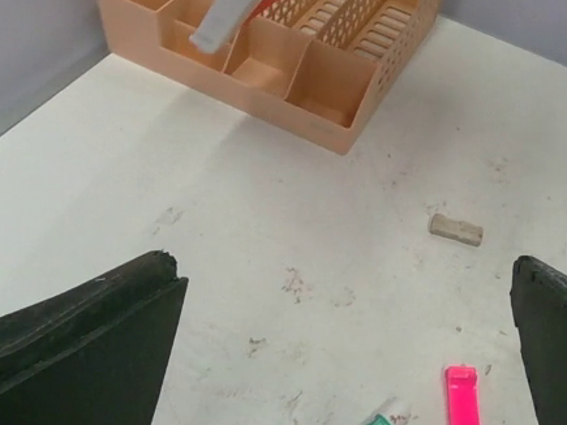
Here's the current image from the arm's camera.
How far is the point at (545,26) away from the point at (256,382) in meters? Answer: Looks like 0.681 metres.
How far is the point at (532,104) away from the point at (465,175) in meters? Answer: Looks like 0.180 metres.
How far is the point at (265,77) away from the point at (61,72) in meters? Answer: Looks like 0.238 metres.
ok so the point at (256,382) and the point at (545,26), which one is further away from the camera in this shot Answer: The point at (545,26) sits farther back.
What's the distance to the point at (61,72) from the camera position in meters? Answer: Approximately 0.698 metres.
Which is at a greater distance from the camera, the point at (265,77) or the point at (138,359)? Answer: The point at (265,77), by depth.
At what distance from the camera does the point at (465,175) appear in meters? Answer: 0.632 metres from the camera.
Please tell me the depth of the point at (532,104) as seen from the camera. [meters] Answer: I'd say 0.716 metres.
